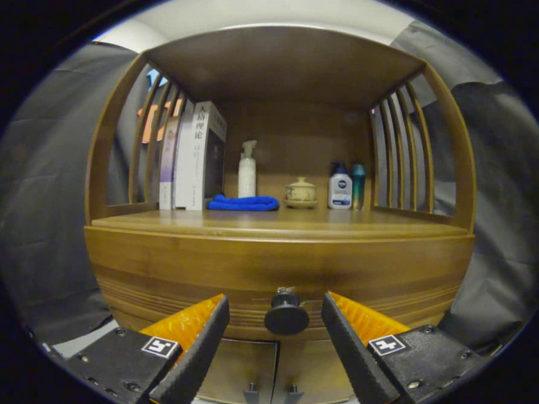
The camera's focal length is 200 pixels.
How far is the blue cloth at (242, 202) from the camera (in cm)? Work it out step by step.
Actual size ≈ 13.5 cm
Opposite edges: (210, 201), (278, 204)
Apparent size = √((278 − 210)² + (204 − 201)²) = 68 px
Depth = focal length × actual size / apparent size = 200 × 13.5 / 68 = 39.7 cm
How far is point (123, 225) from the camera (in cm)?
18.0
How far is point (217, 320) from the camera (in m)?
0.110
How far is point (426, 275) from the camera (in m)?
0.170
